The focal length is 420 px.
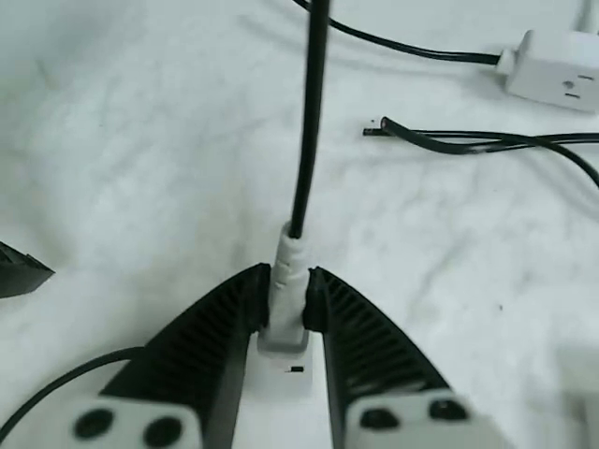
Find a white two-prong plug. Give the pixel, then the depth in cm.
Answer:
(283, 313), 13.0 cm

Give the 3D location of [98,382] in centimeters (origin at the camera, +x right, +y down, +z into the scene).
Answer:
(-8.2, 6.9, 17.8)

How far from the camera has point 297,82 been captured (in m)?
0.247

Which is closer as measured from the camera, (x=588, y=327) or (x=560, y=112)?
(x=588, y=327)

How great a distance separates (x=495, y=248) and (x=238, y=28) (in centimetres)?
20.1

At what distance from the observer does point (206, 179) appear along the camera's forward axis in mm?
221

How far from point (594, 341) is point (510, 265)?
0.136ft

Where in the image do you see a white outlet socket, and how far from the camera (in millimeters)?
(292, 374), 173 millimeters

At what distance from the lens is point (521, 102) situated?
218 millimetres

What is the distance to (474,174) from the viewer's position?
0.202 meters

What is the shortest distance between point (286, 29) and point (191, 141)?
98 millimetres

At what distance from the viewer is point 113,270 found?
0.200 metres

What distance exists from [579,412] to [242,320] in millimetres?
135

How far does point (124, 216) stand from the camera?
21.3 centimetres

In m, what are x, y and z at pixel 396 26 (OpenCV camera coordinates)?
(0.061, -0.115, 0.255)

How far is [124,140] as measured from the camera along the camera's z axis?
236 millimetres

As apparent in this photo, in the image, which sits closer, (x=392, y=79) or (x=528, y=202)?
(x=528, y=202)

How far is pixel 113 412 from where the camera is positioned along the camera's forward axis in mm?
75

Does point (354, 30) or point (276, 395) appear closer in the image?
point (276, 395)
